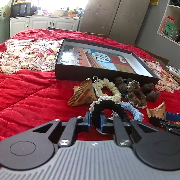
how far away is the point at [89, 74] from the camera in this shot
Maybe 23.9 centimeters.

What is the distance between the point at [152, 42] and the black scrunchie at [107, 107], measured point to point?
Estimated: 150.9 centimeters.

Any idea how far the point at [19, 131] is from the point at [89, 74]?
18.8 centimeters

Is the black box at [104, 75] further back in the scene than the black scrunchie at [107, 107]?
yes

